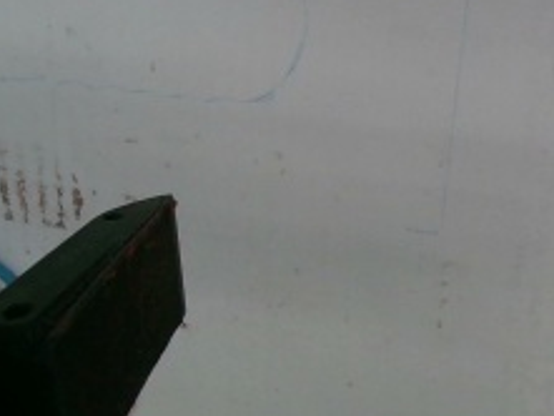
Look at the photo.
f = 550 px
Let me know the depth of the point at (x=309, y=216). No need to be exact.
Depth: 9 inches.
Give me the depth of the point at (x=299, y=259). No need to be exact.
10 inches, roughly.
Please give distance of the point at (x=465, y=16) from the point at (x=299, y=259). No need to be exact.
The distance is about 5 inches.
Which sits in front relative to the camera, the point at (x=497, y=219) or the point at (x=18, y=53)?
Going with the point at (x=497, y=219).
Measure how far the point at (x=309, y=216) and the point at (x=174, y=91) are from each other. No need to be exact.
Looks like 3 inches.
